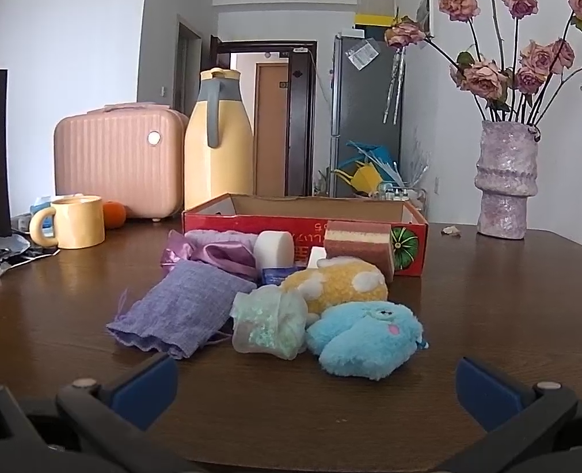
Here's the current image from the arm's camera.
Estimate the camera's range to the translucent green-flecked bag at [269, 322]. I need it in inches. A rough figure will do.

Close to 13 inches.

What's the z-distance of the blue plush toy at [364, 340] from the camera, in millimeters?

Around 308 millimeters.

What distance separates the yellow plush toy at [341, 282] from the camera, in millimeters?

Roughly 384 millimeters from the viewpoint.

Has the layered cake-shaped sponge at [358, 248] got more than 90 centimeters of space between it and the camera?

No.

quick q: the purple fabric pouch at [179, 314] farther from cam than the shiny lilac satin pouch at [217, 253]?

No.

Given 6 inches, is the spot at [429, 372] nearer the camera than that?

No.

